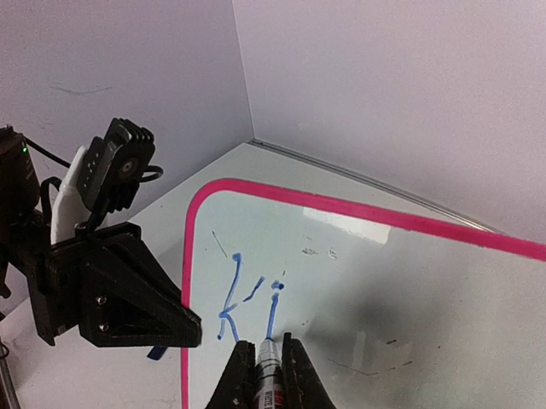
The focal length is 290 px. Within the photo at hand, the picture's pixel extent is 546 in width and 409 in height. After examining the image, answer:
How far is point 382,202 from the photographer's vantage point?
50.7 cm

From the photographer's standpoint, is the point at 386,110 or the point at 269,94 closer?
the point at 386,110

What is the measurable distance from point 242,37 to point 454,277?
66.9cm

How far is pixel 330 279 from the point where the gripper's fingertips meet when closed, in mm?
42

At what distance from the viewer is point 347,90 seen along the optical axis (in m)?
0.513

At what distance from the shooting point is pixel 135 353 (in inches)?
13.29

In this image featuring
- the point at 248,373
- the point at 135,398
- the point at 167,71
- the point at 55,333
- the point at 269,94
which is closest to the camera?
the point at 248,373

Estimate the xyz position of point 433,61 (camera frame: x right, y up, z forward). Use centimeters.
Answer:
(25.7, 22.1, 36.7)

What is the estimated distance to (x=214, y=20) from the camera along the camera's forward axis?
55.1cm

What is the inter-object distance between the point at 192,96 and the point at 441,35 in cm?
49.7

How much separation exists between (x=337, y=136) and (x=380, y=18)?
0.267 metres

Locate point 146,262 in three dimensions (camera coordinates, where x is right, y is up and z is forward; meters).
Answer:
(-0.080, -0.038, 0.180)

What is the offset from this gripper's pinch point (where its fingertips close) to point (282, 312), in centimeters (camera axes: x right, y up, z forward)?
(0.5, 0.0, 3.9)

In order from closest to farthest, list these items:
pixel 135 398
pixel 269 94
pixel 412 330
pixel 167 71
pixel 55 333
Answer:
pixel 412 330, pixel 55 333, pixel 135 398, pixel 167 71, pixel 269 94

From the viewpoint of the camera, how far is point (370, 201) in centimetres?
51.2

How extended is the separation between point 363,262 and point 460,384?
0.079 m

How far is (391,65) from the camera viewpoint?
42.2 cm

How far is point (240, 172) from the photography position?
0.640m

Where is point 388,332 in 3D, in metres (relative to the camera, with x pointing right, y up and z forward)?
(0.052, -0.055, 0.112)

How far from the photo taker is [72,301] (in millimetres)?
152

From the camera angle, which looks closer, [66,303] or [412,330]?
[412,330]

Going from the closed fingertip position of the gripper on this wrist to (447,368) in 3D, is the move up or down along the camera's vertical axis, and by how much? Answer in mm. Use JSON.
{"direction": "down", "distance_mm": 22}

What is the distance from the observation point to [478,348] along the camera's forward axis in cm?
9.4

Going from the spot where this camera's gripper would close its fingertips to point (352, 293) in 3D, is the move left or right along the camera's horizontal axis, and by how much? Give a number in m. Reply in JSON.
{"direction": "right", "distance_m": 0.034}

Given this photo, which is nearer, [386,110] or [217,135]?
[386,110]

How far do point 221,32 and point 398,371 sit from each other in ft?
2.230

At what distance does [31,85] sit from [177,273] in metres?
0.399
